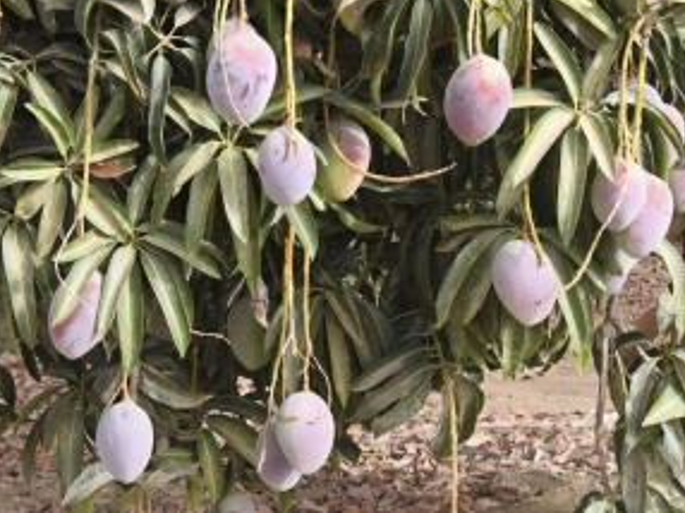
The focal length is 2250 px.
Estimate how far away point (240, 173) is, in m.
2.497
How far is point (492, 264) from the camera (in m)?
2.561
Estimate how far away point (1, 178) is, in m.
2.498
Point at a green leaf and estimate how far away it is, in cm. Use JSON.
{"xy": [20, 281], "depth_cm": 251.1}
